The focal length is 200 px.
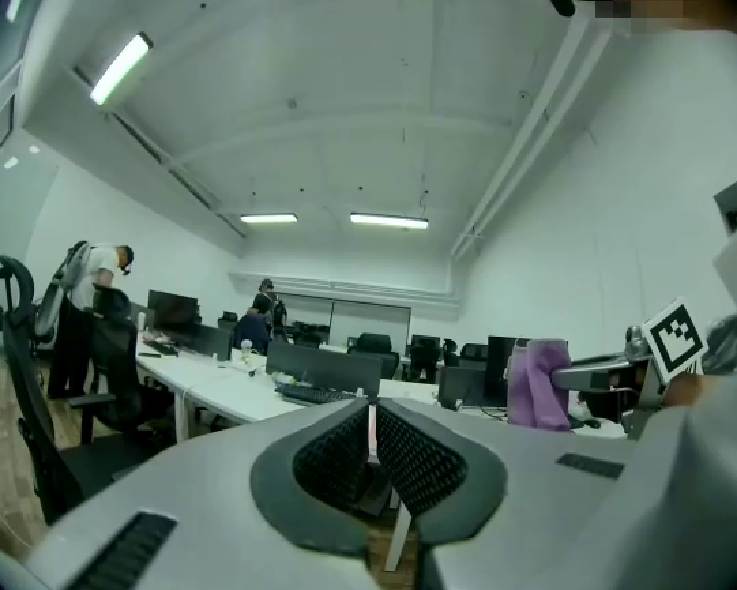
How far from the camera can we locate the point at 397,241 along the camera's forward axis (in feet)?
14.423

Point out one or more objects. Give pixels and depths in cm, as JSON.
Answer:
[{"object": "cloth", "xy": [537, 382], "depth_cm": 21.5}]

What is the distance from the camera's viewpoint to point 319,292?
183.36 inches

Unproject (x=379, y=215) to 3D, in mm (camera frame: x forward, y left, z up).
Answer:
(2953, -159, 1182)

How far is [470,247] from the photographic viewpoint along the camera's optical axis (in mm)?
3740

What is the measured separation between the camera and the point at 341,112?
1.880 m

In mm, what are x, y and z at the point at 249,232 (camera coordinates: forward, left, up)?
(5006, 3192, 1692)

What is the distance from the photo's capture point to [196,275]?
137.94 inches

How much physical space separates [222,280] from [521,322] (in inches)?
220.97

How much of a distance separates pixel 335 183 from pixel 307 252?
1945 millimetres

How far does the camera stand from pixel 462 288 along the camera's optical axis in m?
4.025

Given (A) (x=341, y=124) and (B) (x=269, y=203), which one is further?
(B) (x=269, y=203)

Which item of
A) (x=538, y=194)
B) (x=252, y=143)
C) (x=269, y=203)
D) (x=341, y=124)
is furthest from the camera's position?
(x=269, y=203)

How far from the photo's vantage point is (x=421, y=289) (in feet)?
12.420

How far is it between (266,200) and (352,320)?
10.265 feet

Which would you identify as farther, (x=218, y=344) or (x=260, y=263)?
(x=260, y=263)

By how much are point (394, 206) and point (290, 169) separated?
1.868 m

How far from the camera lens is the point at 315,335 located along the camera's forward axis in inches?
131.83
